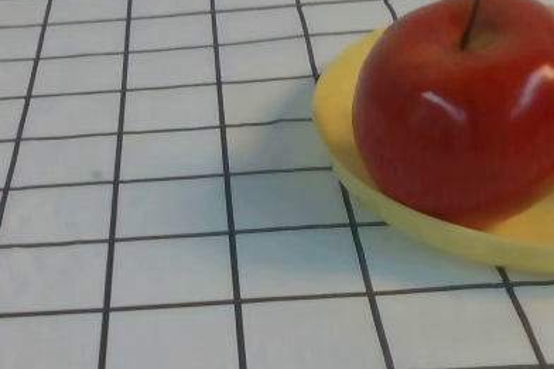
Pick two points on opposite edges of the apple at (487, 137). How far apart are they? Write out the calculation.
Physical span ~ 8.1 cm
Edges: (428, 4), (520, 211)
Span in pixels = sqrt((520 - 428)**2 + (211 - 4)**2) = 227 px
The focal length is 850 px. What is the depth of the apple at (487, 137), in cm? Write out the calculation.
Depth = focal length * physical span / span in pixels = 850 * 8.1 / 227 = 30.3 cm
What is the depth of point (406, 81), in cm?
29.2
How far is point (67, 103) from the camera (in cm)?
42.9
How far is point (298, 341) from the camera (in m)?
0.296
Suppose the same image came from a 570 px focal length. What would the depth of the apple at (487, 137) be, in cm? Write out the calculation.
Depth = focal length * physical span / span in pixels = 570 * 8.1 / 227 = 20.3 cm
